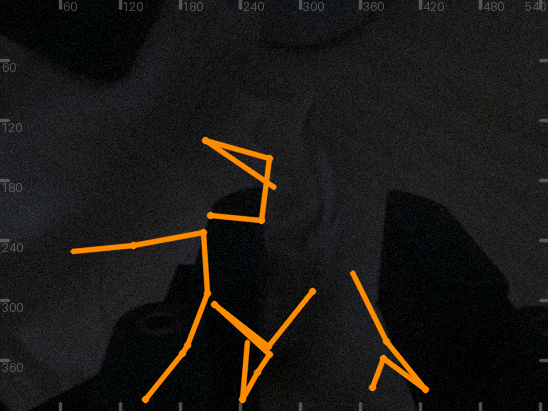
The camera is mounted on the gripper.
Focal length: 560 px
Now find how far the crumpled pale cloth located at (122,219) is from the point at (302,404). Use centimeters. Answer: 5.9 centimetres.
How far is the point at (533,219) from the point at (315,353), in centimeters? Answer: 7.0 centimetres.
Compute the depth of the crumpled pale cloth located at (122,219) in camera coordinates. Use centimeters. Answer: 11.2 centimetres.
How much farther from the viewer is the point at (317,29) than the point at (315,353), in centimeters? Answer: 5.3 centimetres.
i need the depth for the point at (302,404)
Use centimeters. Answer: 12.8 centimetres.
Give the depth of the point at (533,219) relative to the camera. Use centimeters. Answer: 15.1 centimetres.
